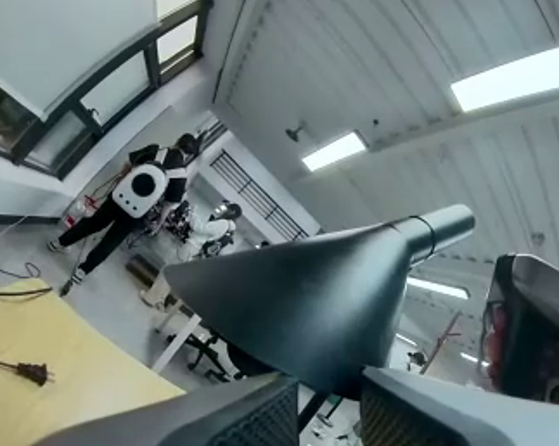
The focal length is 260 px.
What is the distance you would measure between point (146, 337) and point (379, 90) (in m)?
3.083

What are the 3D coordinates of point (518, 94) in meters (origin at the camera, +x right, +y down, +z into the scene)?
(1.207, -0.720, 0.956)

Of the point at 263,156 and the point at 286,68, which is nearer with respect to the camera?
the point at 286,68

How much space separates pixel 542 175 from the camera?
1409mm

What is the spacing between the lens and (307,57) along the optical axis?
2.418 m

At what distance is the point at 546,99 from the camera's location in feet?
3.118

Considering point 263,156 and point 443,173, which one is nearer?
point 443,173

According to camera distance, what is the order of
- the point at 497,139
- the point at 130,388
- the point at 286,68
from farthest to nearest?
the point at 286,68 > the point at 497,139 > the point at 130,388

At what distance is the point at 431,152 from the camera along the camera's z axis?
2183 millimetres

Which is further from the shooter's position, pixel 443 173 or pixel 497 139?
pixel 443 173

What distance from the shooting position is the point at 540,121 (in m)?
1.185

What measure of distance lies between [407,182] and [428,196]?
0.290m

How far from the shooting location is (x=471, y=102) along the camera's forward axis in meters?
1.220

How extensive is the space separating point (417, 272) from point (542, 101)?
3509 millimetres

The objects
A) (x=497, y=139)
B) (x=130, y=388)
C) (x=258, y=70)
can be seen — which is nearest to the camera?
(x=130, y=388)

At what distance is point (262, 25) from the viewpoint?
246.3 cm

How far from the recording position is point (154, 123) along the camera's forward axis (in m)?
2.952

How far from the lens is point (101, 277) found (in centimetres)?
253.3

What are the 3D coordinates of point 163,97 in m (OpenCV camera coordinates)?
(-1.414, -1.496, 2.969)

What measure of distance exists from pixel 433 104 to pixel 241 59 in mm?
2510

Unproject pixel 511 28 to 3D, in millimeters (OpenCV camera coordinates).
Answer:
(1265, -1186, 962)

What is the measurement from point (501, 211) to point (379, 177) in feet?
4.835

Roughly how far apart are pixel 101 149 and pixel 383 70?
2987mm
